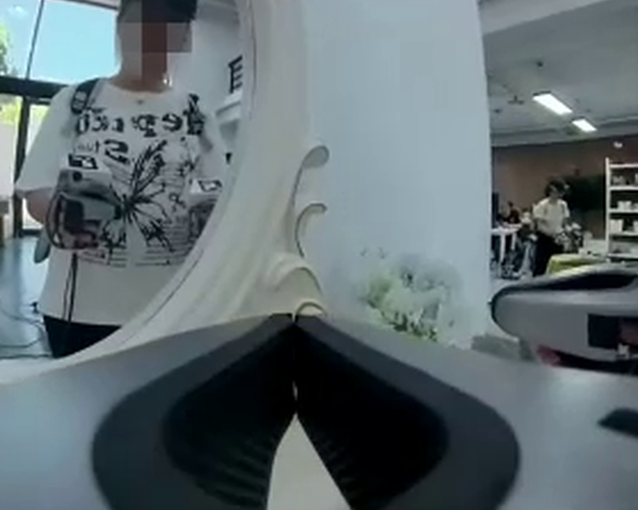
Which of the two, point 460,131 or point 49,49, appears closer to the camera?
point 49,49

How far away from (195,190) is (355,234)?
22.8cm

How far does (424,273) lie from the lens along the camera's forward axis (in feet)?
1.354

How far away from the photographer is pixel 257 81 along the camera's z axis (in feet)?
1.002

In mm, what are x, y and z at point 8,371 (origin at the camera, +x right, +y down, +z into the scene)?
(-255, 118, 237)

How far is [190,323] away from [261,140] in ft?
0.595

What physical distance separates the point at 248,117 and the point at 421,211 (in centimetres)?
36.7

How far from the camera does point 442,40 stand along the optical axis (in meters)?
0.580

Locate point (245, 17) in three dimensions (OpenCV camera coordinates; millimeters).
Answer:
(-73, -235, 284)

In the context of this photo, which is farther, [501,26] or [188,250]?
[501,26]

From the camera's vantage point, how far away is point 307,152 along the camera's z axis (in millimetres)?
340

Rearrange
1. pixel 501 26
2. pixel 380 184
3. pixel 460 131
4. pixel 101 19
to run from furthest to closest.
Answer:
pixel 501 26 > pixel 460 131 > pixel 380 184 > pixel 101 19

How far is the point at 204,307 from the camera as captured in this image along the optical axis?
0.307 metres

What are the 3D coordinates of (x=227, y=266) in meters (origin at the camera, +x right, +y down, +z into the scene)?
(-0.083, 0.012, 0.315)

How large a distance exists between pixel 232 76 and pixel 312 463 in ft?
1.542

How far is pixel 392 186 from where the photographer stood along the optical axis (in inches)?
19.93

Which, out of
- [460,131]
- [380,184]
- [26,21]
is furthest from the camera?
[460,131]

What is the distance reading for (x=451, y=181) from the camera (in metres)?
0.653

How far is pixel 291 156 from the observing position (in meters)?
0.331

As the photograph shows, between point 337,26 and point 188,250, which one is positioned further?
point 337,26

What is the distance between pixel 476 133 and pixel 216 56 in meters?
0.657

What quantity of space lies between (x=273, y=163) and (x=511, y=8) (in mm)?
2977

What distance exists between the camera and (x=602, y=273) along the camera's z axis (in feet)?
0.672
